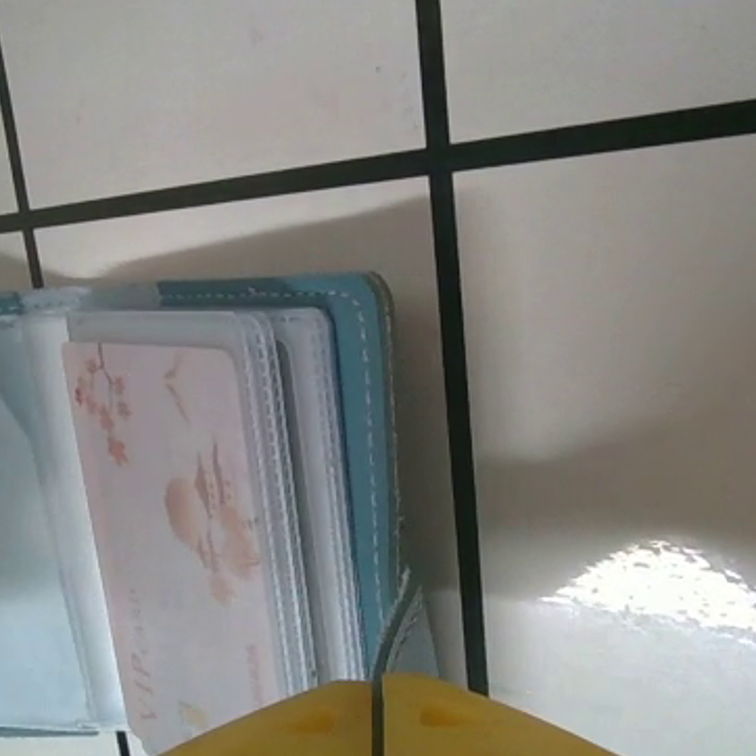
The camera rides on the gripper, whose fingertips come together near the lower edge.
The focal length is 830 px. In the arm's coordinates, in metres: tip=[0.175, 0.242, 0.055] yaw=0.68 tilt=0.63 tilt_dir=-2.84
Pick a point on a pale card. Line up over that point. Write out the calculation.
Pale card: at (193, 535)
Where the gripper would land: (536, 577)
Error right in the image ≈ -0.053 m
Error up in the image ≈ 0.003 m
Image right, in the arm's axes = (cos(yaw), sin(yaw)) = (cos(0.68), sin(0.68)) = (0.778, 0.629)
Image up, in the arm's axes = (-sin(yaw), cos(yaw)) = (-0.629, 0.778)
Move = error right × image right + error up × image up = -0.053 × (0.778, 0.629) + 0.003 × (-0.629, 0.778) = (-0.043, -0.031) m
Goal = tip + move = (0.175, 0.242) + (-0.043, -0.031) = (0.132, 0.211) m
Length of the move = √((-0.043)² + (-0.031)²) = 0.053 m
Lined up already (within 0.02 m)? 0.053 ≥ 0.02, so no
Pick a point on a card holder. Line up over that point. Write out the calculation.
Card holder: at (80, 514)
Where the gripper would land: (536, 577)
Error right in the image ≈ -0.092 m
Error up in the image ≈ -0.003 m
Image right, in the arm's axes = (cos(yaw), sin(yaw)) = (cos(0.68), sin(0.68)) = (0.778, 0.629)
Image up, in the arm's axes = (-sin(yaw), cos(yaw)) = (-0.629, 0.778)
Move = error right × image right + error up × image up = -0.092 × (0.778, 0.629) + (-0.003) × (-0.629, 0.778) = (-0.070, -0.060) m
Goal = tip + move = (0.175, 0.242) + (-0.070, -0.060) = (0.105, 0.182) m
Length of the move = √((-0.070)² + (-0.060)²) = 0.092 m
Lined up already (within 0.02 m)? 0.092 ≥ 0.02, so no
